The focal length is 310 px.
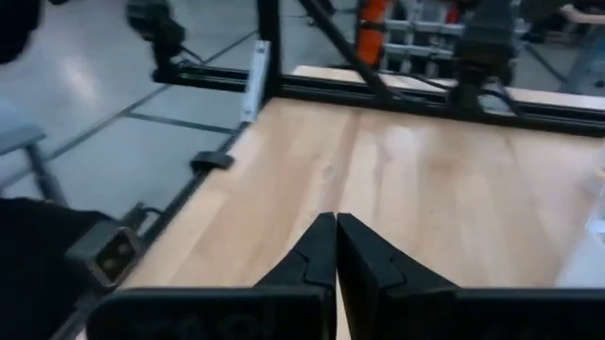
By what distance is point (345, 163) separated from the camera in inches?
17.37

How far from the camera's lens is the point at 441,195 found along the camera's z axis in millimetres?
393

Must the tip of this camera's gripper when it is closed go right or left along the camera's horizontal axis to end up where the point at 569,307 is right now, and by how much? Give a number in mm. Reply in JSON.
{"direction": "right", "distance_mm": 20}

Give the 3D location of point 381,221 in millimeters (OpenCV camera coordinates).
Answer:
(90, 58, 355)

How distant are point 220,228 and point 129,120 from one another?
2.21 m

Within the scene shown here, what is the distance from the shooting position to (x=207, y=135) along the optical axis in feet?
6.62

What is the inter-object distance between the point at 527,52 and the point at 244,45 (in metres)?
3.14

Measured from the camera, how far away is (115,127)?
2091 mm

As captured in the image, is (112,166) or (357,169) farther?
(112,166)

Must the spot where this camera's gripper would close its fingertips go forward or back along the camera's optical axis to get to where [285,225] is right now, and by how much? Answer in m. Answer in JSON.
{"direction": "forward", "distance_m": 0.240}

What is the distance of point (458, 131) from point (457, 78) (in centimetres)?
9.3

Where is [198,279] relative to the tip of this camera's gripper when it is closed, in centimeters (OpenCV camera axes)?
(-11.3, 8.6, 18.5)

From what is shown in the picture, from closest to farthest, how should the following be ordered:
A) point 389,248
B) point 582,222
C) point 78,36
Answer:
point 389,248, point 582,222, point 78,36

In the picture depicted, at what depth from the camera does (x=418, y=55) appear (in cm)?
208.8

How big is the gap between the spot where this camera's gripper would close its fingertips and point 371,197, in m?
0.29

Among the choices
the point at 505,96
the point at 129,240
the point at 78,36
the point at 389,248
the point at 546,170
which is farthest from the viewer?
the point at 78,36

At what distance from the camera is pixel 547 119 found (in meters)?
0.52

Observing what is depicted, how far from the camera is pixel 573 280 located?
26.2 centimetres

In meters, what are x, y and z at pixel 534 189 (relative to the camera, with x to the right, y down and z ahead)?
(0.307, 0.024, 0.404)

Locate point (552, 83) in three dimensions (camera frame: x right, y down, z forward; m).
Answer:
(2.193, -0.775, 2.672)

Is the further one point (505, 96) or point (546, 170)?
point (505, 96)

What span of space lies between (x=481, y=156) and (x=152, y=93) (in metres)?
2.62

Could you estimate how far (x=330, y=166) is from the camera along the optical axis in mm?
437

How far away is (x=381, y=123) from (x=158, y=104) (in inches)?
89.05

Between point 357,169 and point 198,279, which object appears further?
point 357,169

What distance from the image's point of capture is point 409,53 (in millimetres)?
2090

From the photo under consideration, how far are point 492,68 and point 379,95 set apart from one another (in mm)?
183
